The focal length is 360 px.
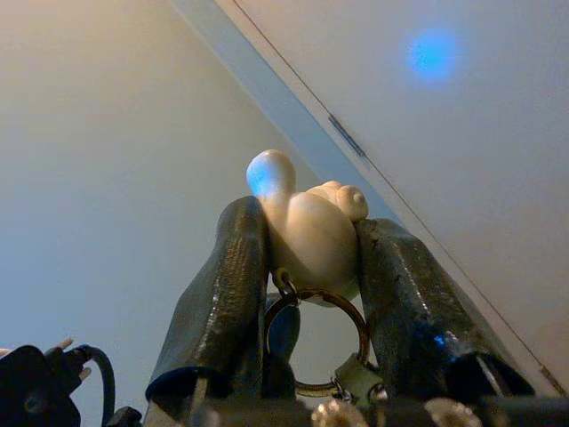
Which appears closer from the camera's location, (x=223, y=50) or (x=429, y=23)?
(x=429, y=23)

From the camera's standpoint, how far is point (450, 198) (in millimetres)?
698

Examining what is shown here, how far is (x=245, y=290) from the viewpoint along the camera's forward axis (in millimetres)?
62

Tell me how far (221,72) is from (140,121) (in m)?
0.224

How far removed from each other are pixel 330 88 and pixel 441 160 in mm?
273

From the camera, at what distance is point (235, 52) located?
82.8 cm

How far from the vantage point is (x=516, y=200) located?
618 millimetres

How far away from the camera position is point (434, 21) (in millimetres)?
602

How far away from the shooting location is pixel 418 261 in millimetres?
69

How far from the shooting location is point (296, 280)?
0.088m

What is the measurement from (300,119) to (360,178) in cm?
19.2

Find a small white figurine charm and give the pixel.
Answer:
(311, 234)

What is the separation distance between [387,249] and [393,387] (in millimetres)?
26

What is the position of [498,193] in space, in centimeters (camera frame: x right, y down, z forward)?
(37.7, -2.8, 63.3)

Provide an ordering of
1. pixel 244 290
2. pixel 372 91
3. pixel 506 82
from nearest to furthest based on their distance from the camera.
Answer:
1. pixel 244 290
2. pixel 506 82
3. pixel 372 91

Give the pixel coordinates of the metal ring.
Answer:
[315, 342]

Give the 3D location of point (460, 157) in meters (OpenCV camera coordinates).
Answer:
(0.322, -0.094, 0.657)

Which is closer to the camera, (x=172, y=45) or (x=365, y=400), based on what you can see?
(x=365, y=400)

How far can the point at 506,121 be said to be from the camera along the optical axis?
591 mm
